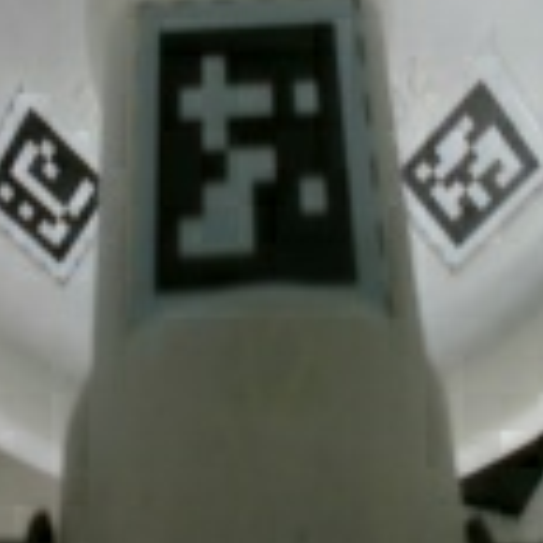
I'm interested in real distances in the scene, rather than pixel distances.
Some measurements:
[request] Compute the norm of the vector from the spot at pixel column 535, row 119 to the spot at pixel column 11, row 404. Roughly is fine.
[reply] 12 centimeters
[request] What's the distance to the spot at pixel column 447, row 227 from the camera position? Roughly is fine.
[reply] 17 centimeters
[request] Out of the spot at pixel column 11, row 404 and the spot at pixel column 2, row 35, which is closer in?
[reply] The spot at pixel column 2, row 35
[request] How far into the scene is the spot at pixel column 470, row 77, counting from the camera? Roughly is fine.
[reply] 15 centimeters
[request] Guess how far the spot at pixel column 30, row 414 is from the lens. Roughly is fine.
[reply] 17 centimeters
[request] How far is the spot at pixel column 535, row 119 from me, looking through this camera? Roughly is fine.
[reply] 15 centimeters
